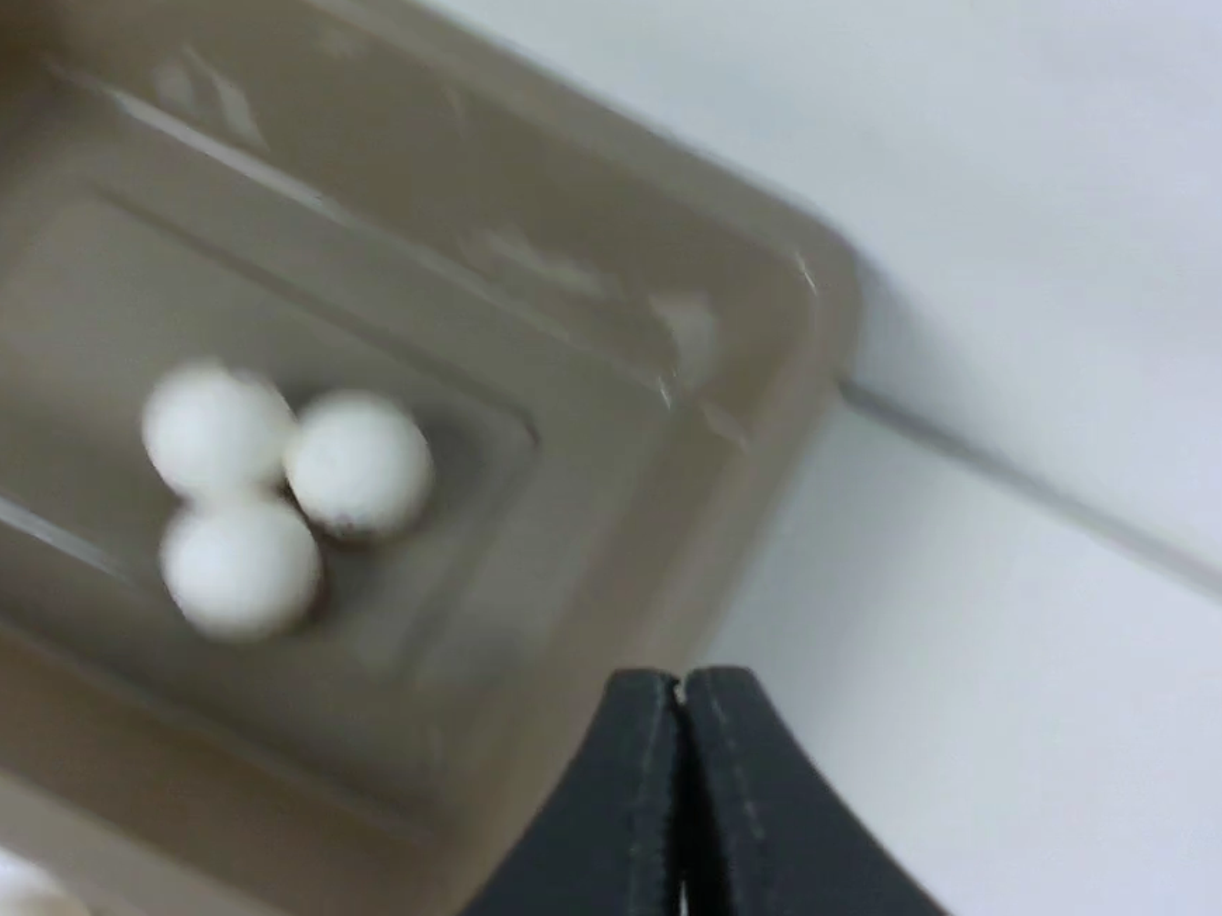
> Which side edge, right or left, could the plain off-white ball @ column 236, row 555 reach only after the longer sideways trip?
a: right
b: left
a
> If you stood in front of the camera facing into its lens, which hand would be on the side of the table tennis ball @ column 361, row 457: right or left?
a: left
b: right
b
